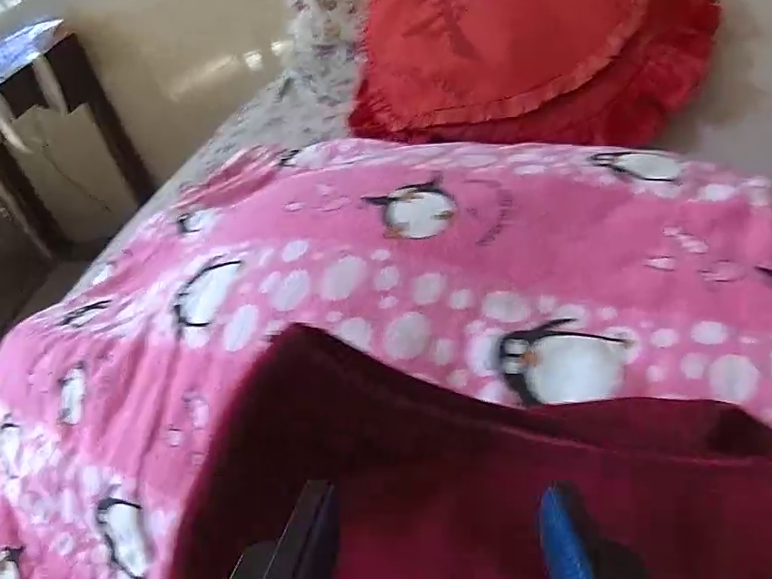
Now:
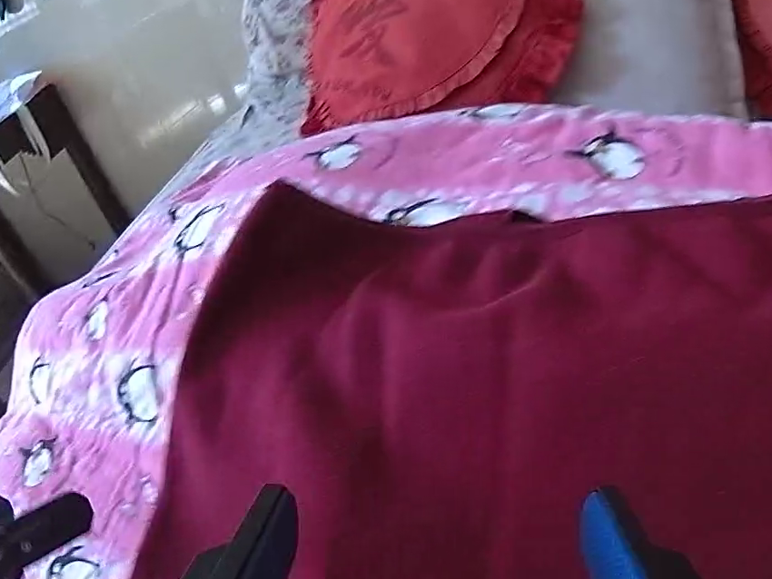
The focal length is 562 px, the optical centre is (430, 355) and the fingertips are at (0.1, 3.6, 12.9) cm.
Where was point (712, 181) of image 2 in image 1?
out of view
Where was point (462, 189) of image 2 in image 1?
[613, 311]
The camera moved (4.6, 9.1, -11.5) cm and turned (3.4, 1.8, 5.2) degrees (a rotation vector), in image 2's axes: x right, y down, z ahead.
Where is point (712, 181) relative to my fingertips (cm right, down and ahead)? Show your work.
Same point in image 1: out of view, so can't triangulate
Depth ~ 27.4 cm
Right of the camera ~ 15.7 cm
Down from the camera ~ -9.8 cm
From the fingertips = (right, down, depth) - fingertips = (15.7, -9.8, 27.4) - (0.1, 3.6, 12.9) = (15.6, -13.4, 14.5) cm
Between the fingers? no
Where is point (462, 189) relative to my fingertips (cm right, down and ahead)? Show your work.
Same point in image 1: (613, 311)
Lens distortion: small
With the camera's turn undone = (613, 311) rotated by (-3.4, -1.8, -5.2) degrees = (590, 329)
Shift in y = 329 - 189 = 140 px
Pixels from centre = 329 - 355 = -26 px
Depth = (focal length * move down - pixels from centre * move ahead) / shift = (562 * 9.1 - (-26) * (-11.5)) / 140 = (5114.2 - 299) / 140 = 4815.2 / 140 = 34.4 cm
Right of the camera ~ 2.0 cm
Down from the camera ~ -10.5 cm
From the fingertips = (right, down, depth) - fingertips = (2.0, -10.5, 34.4) - (0.1, 3.6, 12.9) = (1.9, -14.1, 21.5) cm
Between the fingers? no
